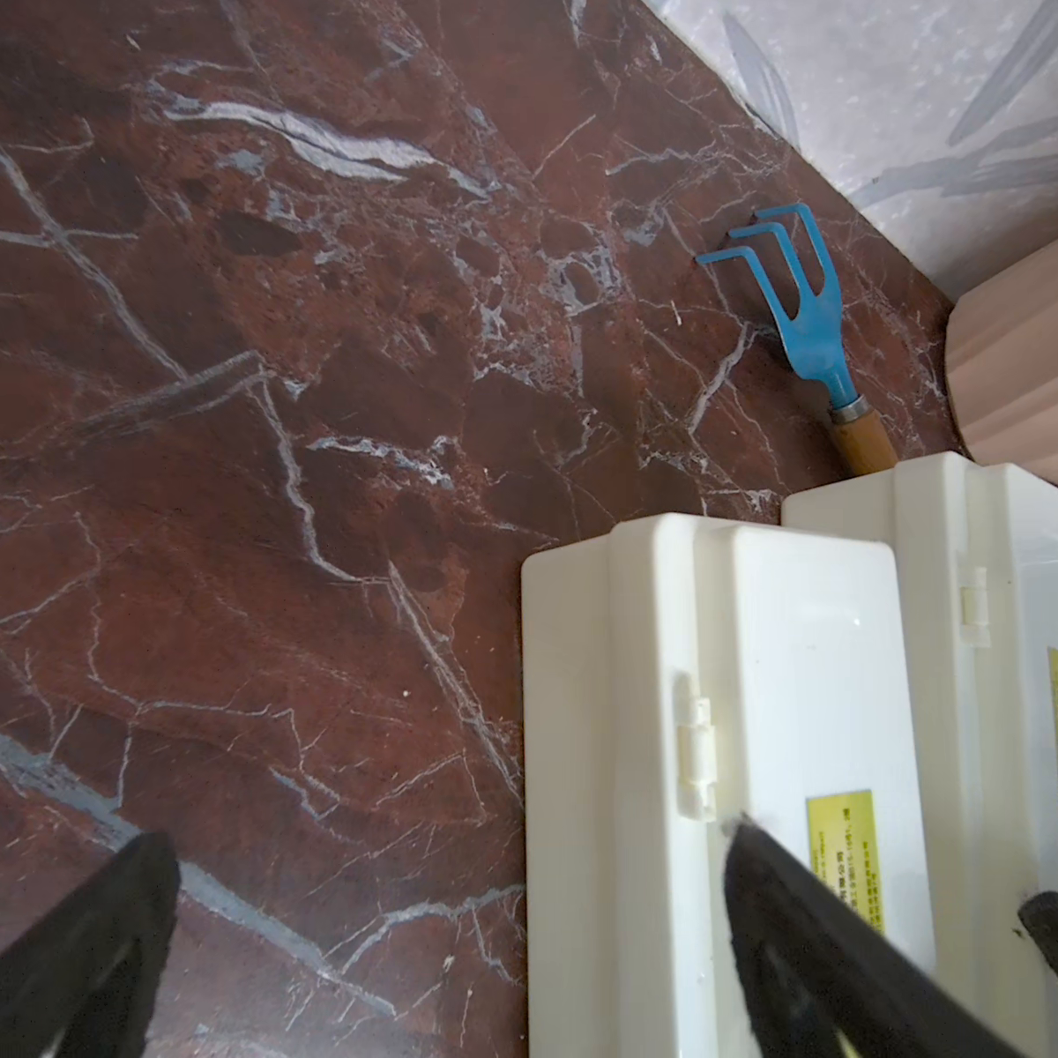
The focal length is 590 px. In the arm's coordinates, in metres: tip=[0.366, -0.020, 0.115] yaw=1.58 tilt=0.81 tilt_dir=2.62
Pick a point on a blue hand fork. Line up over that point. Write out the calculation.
Blue hand fork: at (811, 332)
Spot straight below the gripper: (291, 763)
Gap right in the picture ≈ 0.257 m
Gap up in the picture ≈ 0.186 m
Picture right, in the arm's axes = (cos(yaw), sin(yaw)) = (cos(1.58), sin(1.58)) = (-0.009, 1.000)
Picture up, in the arm's axes = (-sin(yaw), cos(yaw)) = (-1.000, -0.009)
Move = gap right * picture right + gap up * picture up = 0.257 * (-0.009, 1.000) + 0.186 * (-1.000, -0.009) = (-0.188, 0.255) m
Target = tip + move = (0.366, -0.020) + (-0.188, 0.255) = (0.178, 0.235) m
Distance to move = sqrt((-0.188)^2 + 0.255^2) = 0.317 m
Lined up before the move (within 0.02 m)? 0.317 >= 0.02, so no
